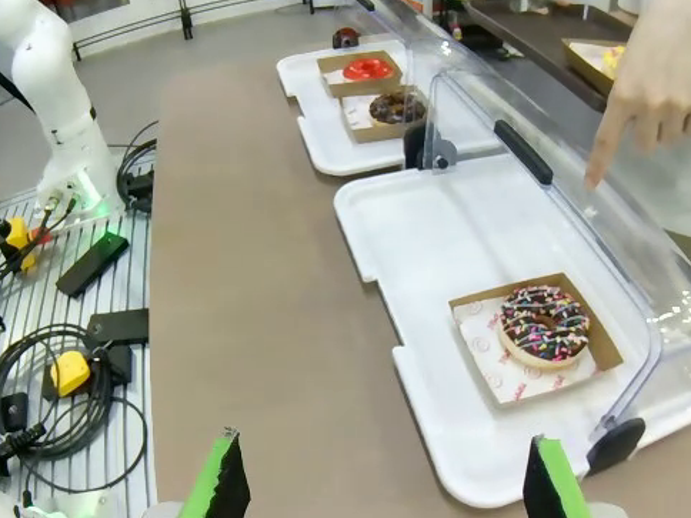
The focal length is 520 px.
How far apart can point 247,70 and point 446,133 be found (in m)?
0.53

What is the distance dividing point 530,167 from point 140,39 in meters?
3.95

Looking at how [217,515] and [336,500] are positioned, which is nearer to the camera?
[217,515]

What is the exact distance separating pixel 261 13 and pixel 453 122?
3331 mm

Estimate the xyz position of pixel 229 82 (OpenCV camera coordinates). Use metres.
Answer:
(-0.232, -0.359, 0.993)

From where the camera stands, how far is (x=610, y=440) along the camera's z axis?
35.8 centimetres

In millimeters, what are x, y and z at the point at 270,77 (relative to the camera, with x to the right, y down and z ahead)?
(-144, -355, 969)

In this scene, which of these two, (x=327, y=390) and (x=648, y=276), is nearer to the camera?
(x=648, y=276)

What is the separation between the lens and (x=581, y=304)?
0.48 metres

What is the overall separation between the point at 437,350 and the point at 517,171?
1.004 feet

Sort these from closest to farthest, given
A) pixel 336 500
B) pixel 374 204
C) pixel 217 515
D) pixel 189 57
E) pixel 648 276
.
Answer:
pixel 217 515
pixel 648 276
pixel 336 500
pixel 374 204
pixel 189 57

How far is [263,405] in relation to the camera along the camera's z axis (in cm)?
46.4

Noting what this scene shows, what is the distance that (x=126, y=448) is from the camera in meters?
0.58

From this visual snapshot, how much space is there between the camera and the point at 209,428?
45.2 centimetres

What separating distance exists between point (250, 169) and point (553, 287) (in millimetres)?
456

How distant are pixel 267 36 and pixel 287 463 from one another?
10.321ft

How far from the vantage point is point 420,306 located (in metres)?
0.52

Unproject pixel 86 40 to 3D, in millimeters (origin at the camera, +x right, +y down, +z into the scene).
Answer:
(-1959, -1709, 3417)

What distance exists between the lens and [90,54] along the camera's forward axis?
11.625ft

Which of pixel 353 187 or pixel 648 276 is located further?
pixel 353 187

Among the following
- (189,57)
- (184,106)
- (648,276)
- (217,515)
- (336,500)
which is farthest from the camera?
(189,57)

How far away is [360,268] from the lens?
0.56 m

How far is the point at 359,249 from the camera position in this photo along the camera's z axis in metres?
0.59
